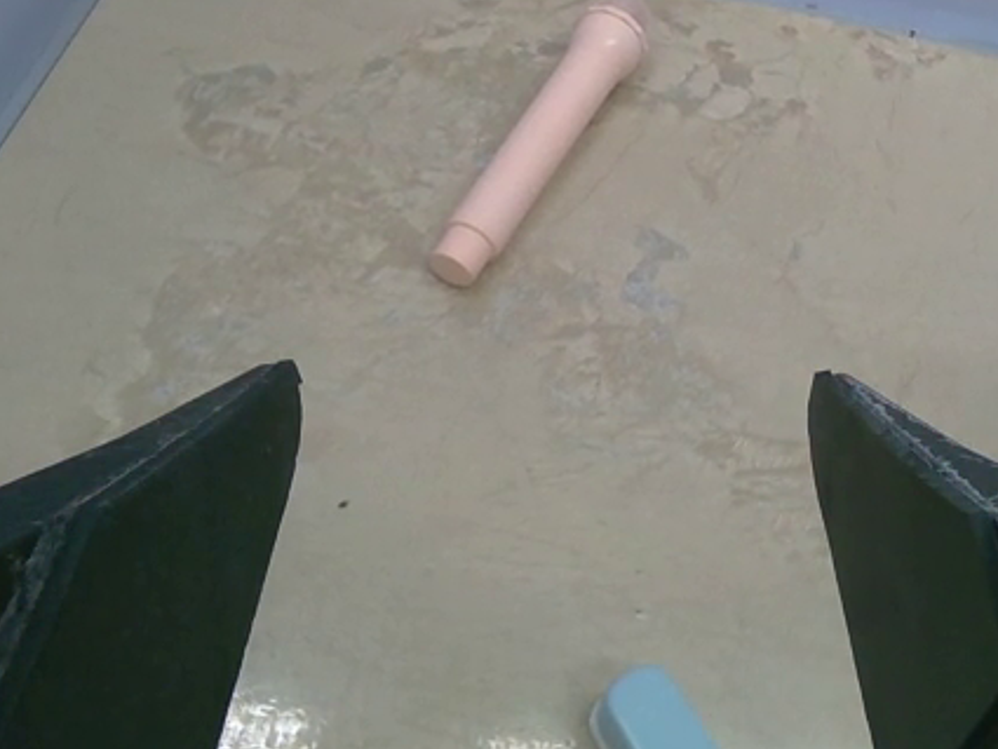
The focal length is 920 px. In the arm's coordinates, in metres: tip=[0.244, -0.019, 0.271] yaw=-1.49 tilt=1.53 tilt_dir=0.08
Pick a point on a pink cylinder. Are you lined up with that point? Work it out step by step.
Pink cylinder: at (607, 45)
Where the gripper would land if lowered straight down: (458, 736)
Offset right in the image: about 0.052 m
Offset up in the image: about 0.368 m
Image right, in the arm's axes = (cos(yaw), sin(yaw)) = (cos(-1.49), sin(-1.49)) = (0.081, -0.997)
Image up, in the arm's axes = (-sin(yaw), cos(yaw)) = (0.997, 0.081)
Move = offset right * image right + offset up * image up = 0.052 * (0.081, -0.997) + 0.368 * (0.997, 0.081) = (0.371, -0.022) m
New position = tip + move = (0.244, -0.019) + (0.371, -0.022) = (0.615, -0.041) m
Distance to move = sqrt(0.371^2 + (-0.022)^2) = 0.372 m
Lined up (within 0.02 m)? 0.372 >= 0.02, so no
